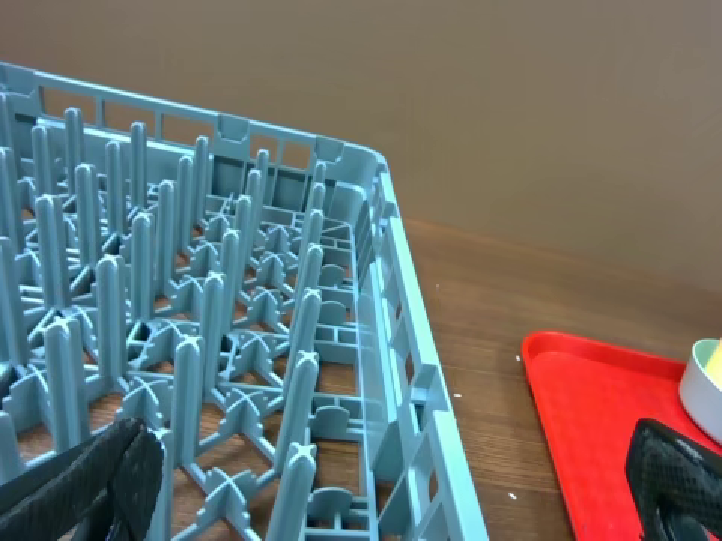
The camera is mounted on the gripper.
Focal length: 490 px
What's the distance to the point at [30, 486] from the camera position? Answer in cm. 6.9 centimetres.
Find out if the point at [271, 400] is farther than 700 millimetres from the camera No
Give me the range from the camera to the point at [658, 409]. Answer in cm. That's 39.7 centimetres.
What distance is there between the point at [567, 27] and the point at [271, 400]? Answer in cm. That's roughly 48.5 centimetres.
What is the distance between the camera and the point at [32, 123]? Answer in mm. The point at [32, 123] sits about 442 millimetres away.
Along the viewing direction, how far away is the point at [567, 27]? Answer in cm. 50.7 centimetres or so.
